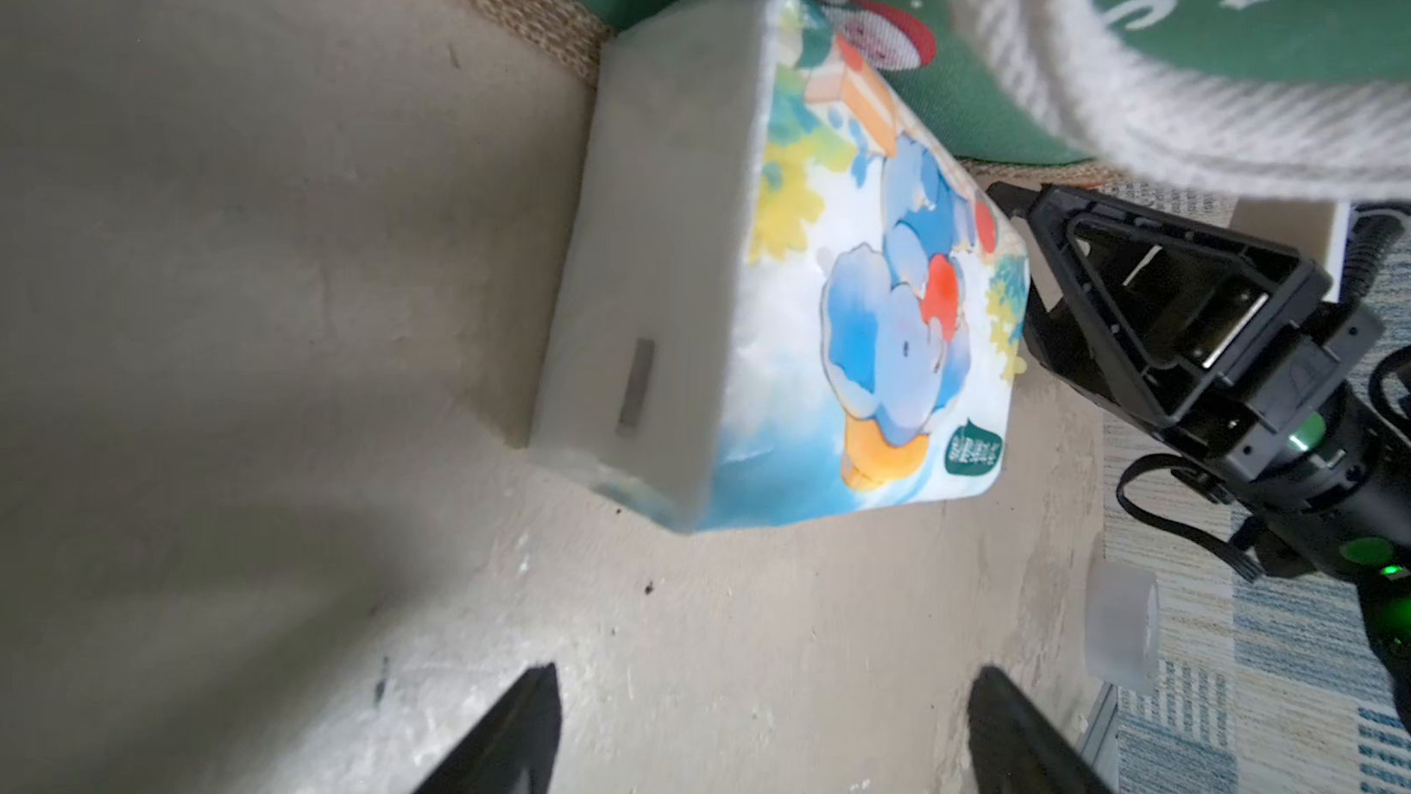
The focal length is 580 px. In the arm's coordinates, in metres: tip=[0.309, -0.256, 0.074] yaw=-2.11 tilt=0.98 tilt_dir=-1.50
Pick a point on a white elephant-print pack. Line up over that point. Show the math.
White elephant-print pack: pixel (865, 318)
Going straight down, the gripper lands at: (584, 565)
Error right in the picture ≈ 0.026 m
Error up in the picture ≈ 0.052 m
Picture right, in the arm's axes = (cos(yaw), sin(yaw)) = (cos(-2.11), sin(-2.11)) = (-0.513, -0.858)
Picture up, in the arm's axes = (-sin(yaw), cos(yaw)) = (0.858, -0.513)
Move = error right × picture right + error up × picture up = 0.026 × (-0.513, -0.858) + 0.052 × (0.858, -0.513) = (0.031, -0.049) m
Target = tip + move = (0.309, -0.256) + (0.031, -0.049) = (0.340, -0.305) m
Length of the move = √(0.031² + (-0.049)²) = 0.058 m
Lined up already (within 0.02 m)? 0.058 ≥ 0.02, so no
